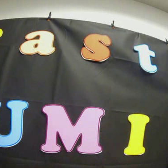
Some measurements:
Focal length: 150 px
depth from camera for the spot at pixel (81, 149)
76.2 centimetres
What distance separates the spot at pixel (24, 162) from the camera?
69.0 centimetres
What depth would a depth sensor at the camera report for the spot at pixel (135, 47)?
109.3 centimetres
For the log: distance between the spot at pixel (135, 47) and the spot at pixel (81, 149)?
94.7 centimetres
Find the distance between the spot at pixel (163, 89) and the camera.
100.9 centimetres
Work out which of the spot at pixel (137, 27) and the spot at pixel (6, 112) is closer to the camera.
the spot at pixel (6, 112)
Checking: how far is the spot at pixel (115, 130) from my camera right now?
83.4 centimetres
